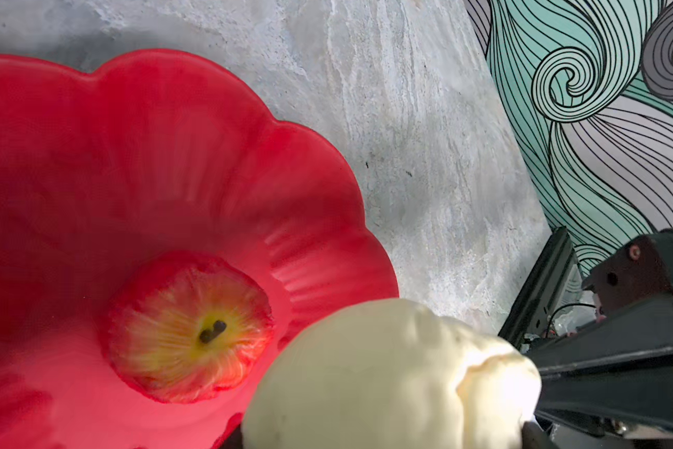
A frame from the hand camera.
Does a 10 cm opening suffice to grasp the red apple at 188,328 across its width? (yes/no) yes
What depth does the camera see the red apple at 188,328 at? 14.3 cm
